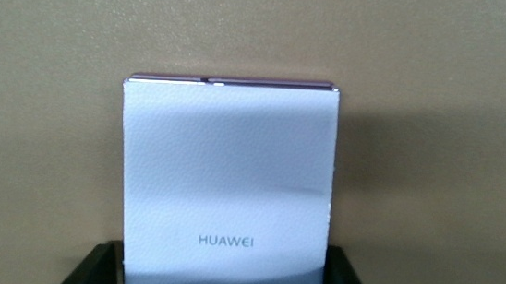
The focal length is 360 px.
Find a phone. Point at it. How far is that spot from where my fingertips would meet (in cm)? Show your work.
Where the fingertips would meet: at (223, 255), depth ≈ 16.4 cm
Phone: at (228, 190), depth ≈ 12.8 cm
Forward = object depth − fingertip depth = 12.8 − 16.4 = -3.6 cm
Right of the fingertips ≈ 0.4 cm
Down from the fingertips ≈ -3.7 cm
Distance = √(forward² + right² + down²) = √((-3.6)² + 0.4² + (-3.7)²) = 5.2 cm
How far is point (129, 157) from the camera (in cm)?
12.6
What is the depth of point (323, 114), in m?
0.12
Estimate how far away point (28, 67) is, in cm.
13.7
